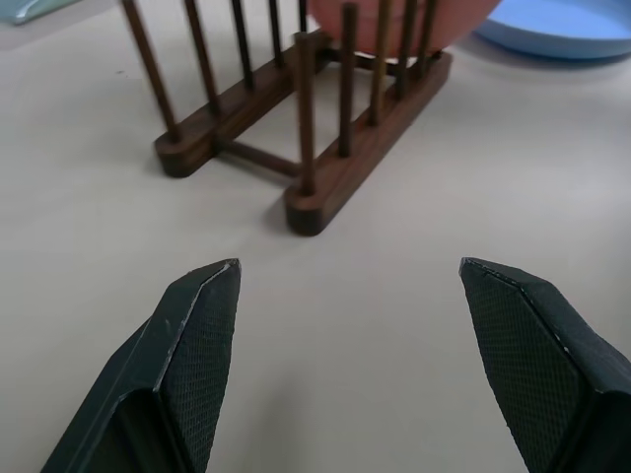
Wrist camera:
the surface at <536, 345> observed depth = 69 millimeters
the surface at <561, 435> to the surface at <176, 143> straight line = 219 millimeters
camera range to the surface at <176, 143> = 224 millimeters
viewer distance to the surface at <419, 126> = 264 millimeters
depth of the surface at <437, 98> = 288 millimeters
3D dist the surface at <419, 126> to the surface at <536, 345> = 219 millimeters
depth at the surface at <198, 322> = 73 millimeters
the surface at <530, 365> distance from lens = 71 millimeters
